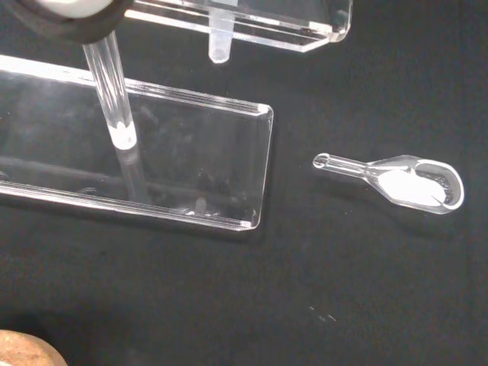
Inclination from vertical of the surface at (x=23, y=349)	62°
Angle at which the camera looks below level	67°
